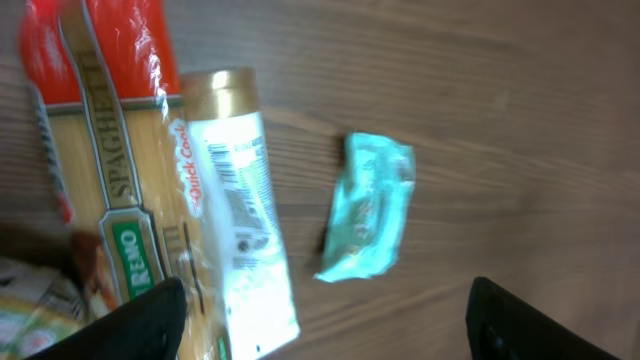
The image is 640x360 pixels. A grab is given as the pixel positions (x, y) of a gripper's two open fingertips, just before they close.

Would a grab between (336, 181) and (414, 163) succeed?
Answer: Yes

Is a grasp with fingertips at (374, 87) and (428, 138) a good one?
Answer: No

